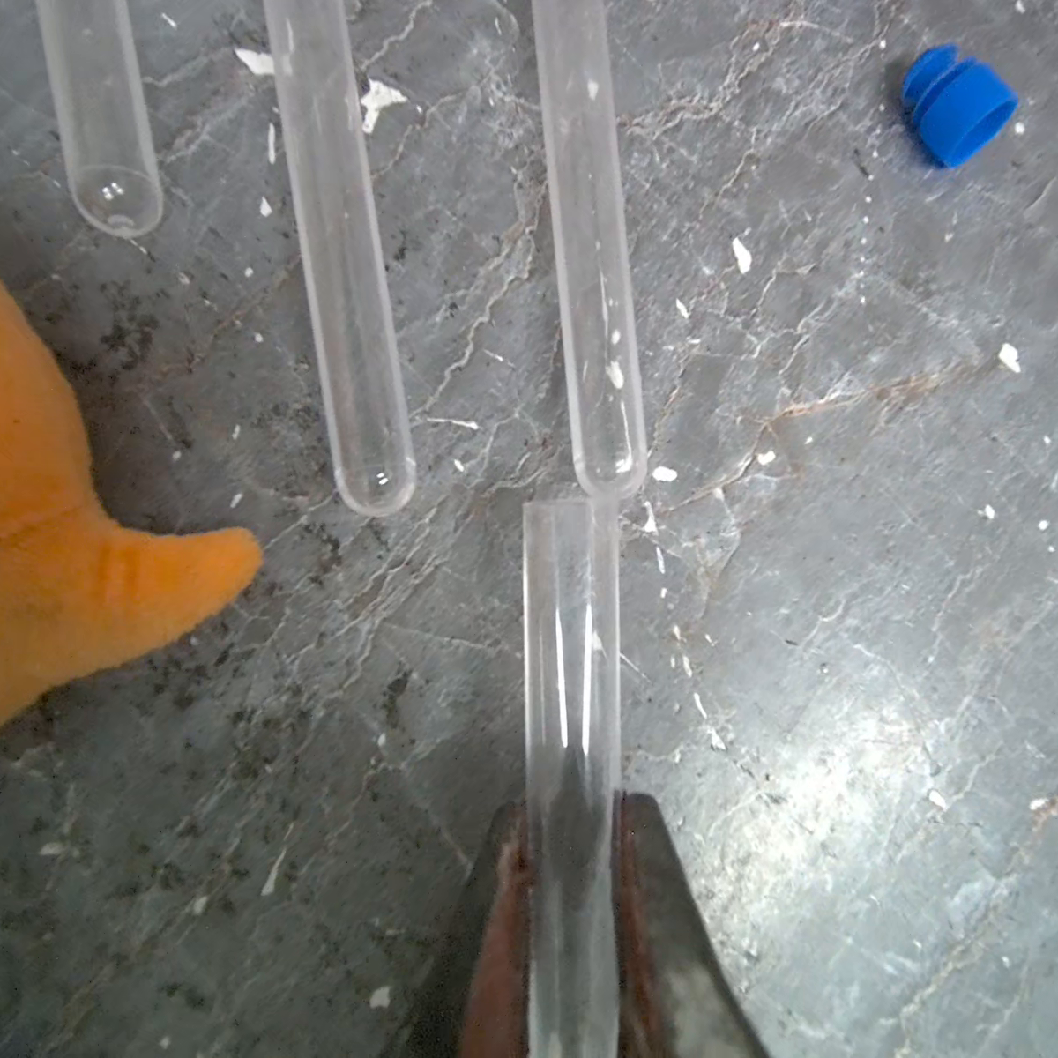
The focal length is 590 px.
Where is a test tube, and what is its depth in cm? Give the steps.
Location: (362, 336)
Endpoints: (303, 261), (380, 249)
Size in the image = √((380 - 303)² + (261 - 249)²) = 78 px
True size ≈ 1.4 cm
Distance = focal length × true size / size in the image = 590 × 1.4 / 78 = 10.6 cm
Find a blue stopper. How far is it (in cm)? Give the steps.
Location: (957, 97)
Endpoints: (913, 64), (990, 141)
Size in the image = √((990 - 913)² + (141 - 64)²) = 109 px
True size ≈ 2.3 cm
Distance = focal length × true size / size in the image = 590 × 2.3 / 109 = 12.4 cm
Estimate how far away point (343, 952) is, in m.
0.100
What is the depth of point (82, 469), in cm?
9.6
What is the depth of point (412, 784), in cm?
10.5
